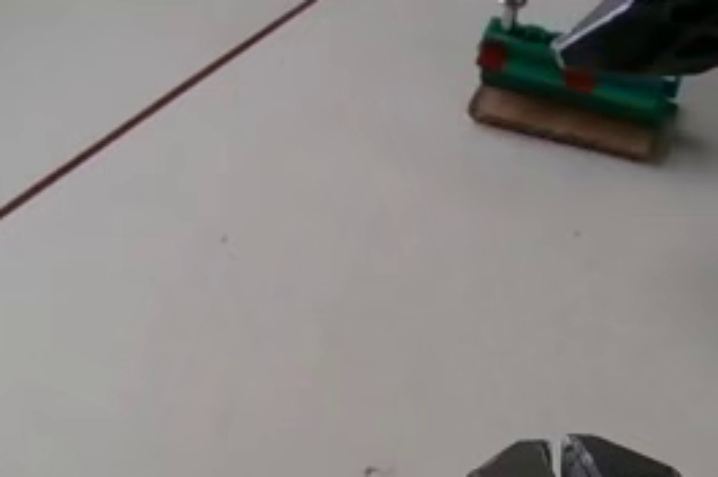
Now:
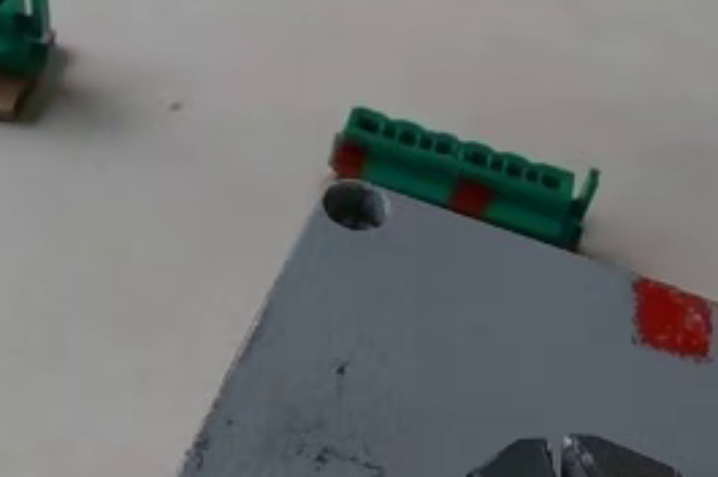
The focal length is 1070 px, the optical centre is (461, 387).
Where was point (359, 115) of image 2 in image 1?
out of view
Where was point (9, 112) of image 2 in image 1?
[644, 154]
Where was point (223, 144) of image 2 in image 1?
out of view
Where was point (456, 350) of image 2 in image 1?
out of view
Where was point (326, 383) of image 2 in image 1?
out of view
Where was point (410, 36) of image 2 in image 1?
out of view
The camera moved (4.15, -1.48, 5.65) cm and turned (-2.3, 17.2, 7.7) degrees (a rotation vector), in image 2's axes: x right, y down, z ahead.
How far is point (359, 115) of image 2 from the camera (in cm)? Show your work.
Match in image 1: out of view, so can't triangulate
Depth: about 19.4 cm
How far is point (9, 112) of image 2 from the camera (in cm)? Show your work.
Match in image 1: (644, 154)
Lens distortion: small
Without the rotation = (644, 154) rotated by (2.3, -17.2, -7.7) degrees = (285, 108)
Disparity in x = 285 - 9 = 276 px
Pixels from centre = 285 - 461 = -176 px
Depth = (focal length * move right - pixels from centre * move ahead) / disparity = (1070 * 4.15 - (-176) * 5.65) / 276 = (4440.5 - (-994.4)) / 276 = 5434.9 / 276 = 19.7 cm
